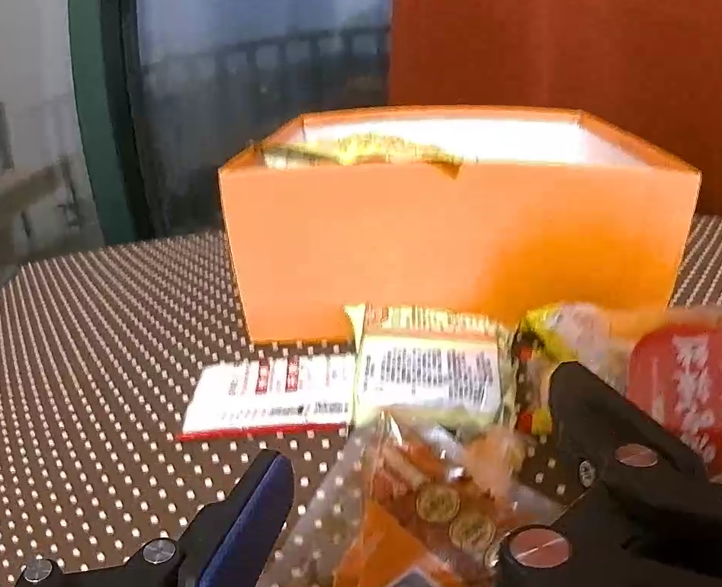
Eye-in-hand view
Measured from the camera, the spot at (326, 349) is 29.8cm away.
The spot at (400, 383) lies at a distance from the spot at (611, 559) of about 17.1cm.
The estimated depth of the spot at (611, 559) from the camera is 5.3cm.
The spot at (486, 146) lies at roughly 42.6cm from the camera.
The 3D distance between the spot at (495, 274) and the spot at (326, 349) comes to 11.5cm.
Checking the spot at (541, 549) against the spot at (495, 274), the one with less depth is the spot at (541, 549).
